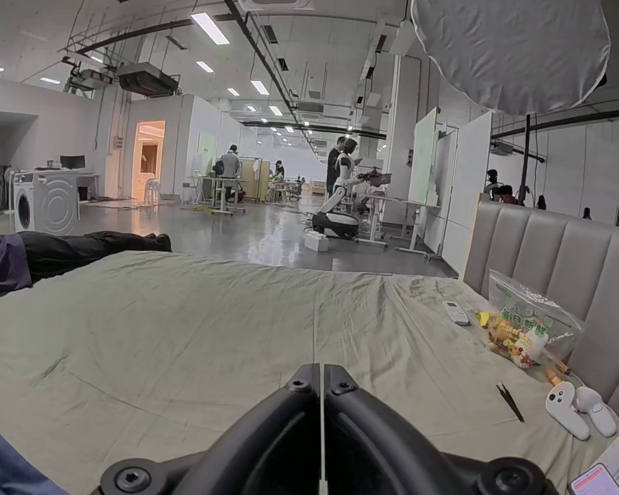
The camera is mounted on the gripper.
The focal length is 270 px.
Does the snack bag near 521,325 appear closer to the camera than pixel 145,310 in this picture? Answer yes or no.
yes
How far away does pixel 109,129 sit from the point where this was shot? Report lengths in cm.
roughly 561 centimetres
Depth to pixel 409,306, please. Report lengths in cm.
roughly 78 centimetres
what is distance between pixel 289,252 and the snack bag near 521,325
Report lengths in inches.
roughly 113 inches
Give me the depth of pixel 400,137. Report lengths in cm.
roughly 532 centimetres
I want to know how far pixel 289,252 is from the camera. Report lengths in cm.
roughly 322 centimetres
